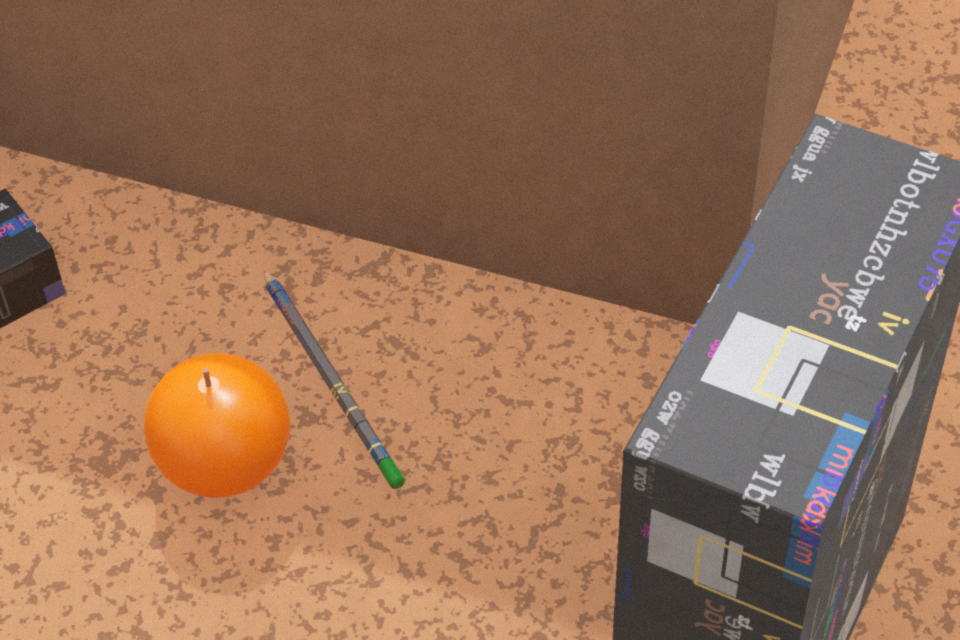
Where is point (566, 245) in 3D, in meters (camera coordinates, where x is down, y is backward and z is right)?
(-0.034, -0.905, 0.040)

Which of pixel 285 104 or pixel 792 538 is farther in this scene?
pixel 285 104

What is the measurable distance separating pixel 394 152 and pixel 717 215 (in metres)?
0.15

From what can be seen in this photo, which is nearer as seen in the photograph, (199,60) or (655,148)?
(655,148)

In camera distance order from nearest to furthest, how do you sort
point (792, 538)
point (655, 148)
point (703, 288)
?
point (792, 538), point (655, 148), point (703, 288)

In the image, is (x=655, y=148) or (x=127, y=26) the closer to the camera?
(x=655, y=148)

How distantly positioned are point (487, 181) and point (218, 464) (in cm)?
17.9

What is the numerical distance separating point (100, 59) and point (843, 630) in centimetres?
42.7

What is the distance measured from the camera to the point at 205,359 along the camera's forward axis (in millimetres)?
841

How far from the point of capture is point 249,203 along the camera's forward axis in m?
0.96

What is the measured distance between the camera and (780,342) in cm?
63.2

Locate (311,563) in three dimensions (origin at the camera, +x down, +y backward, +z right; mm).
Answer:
(103, -839, -72)

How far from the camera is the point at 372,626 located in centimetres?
81.9

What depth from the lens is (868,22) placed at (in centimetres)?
104.2

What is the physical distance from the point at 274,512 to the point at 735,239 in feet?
0.76

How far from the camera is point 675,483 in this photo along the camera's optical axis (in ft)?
1.99

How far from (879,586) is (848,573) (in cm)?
12.4

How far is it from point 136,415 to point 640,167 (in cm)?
25.2

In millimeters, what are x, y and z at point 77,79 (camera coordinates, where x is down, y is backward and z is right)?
(-114, -937, -191)

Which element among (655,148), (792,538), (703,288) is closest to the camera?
(792,538)

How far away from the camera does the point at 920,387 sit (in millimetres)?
710

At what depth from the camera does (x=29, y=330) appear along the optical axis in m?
0.92

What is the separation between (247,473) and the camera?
2.728 ft
